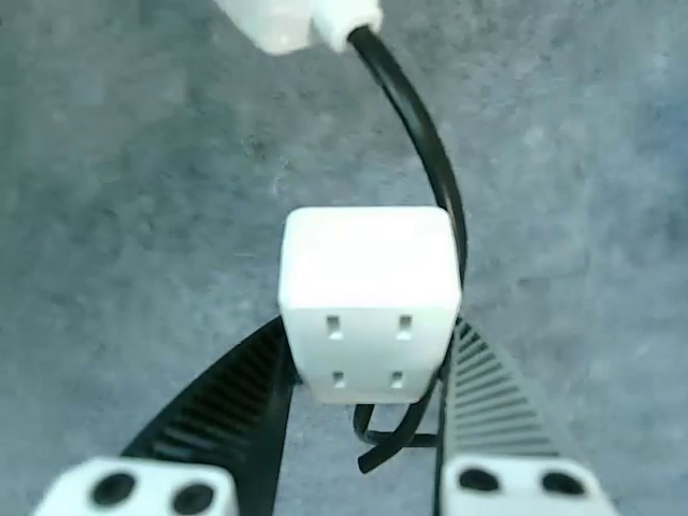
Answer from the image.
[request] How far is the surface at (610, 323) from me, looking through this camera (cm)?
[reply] 17.4cm
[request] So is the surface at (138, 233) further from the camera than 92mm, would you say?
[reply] Yes
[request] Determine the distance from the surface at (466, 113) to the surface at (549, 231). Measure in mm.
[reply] 50mm
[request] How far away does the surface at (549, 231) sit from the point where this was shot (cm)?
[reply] 16.6cm
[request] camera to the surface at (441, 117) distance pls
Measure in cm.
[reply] 15.7cm
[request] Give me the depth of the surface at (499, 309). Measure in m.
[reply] 0.178m
